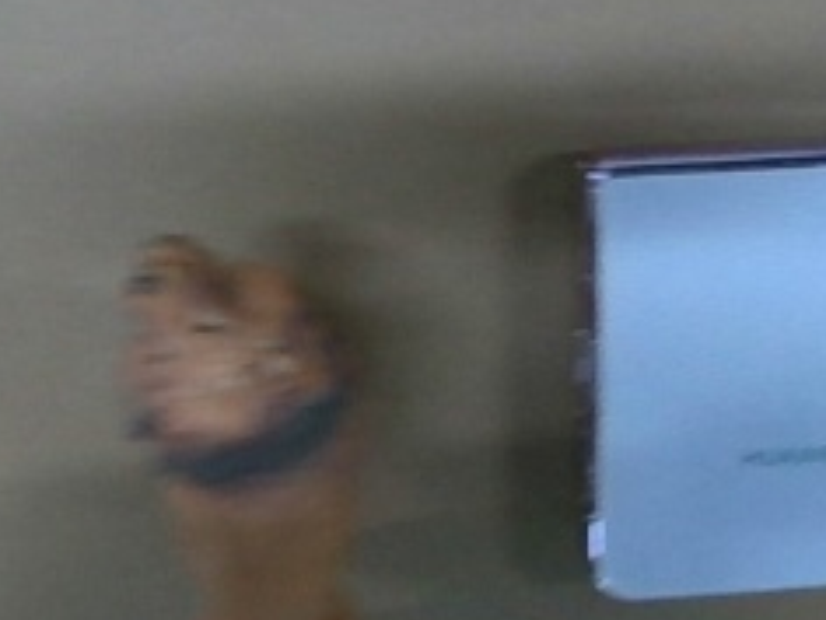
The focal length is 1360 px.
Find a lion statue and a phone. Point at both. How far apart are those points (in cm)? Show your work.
Lion statue: pixel (243, 499), depth ≈ 22.3 cm
Phone: pixel (782, 362), depth ≈ 26.0 cm
Difference across the image ≈ 10.2 cm
Depth difference = 26.0 - 22.3 = 3.7 cm
Distance = sqrt(difference across the image^2 + depth difference^2) = sqrt(10.2^2 + 3.7^2) = 10.9 cm
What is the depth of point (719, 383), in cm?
26.1
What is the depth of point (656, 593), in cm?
27.1
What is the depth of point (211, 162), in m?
0.262
